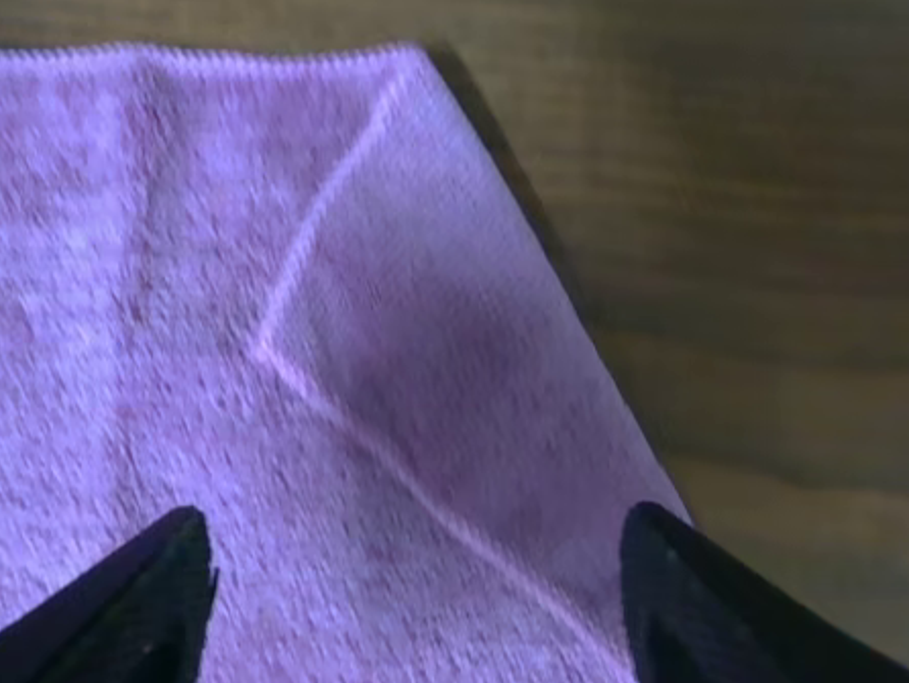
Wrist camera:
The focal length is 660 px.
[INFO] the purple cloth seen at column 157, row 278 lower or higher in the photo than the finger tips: higher
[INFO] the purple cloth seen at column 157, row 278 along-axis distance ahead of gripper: 6.9 centimetres
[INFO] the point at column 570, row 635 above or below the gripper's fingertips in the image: below
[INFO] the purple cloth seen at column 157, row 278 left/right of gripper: left
